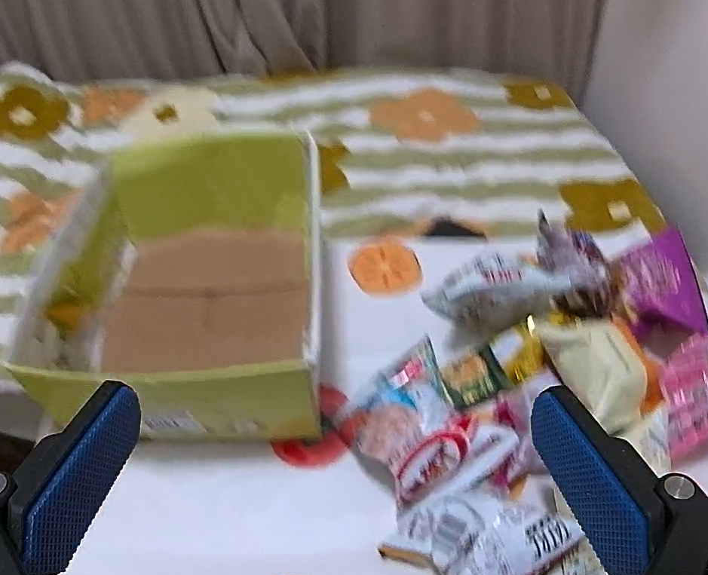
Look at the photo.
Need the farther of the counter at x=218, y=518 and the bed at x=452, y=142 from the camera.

the bed

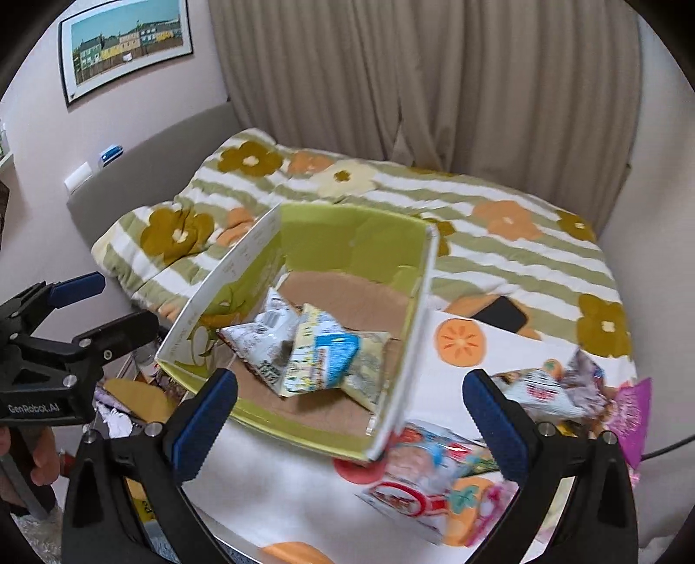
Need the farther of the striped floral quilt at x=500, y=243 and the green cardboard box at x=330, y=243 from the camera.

the striped floral quilt

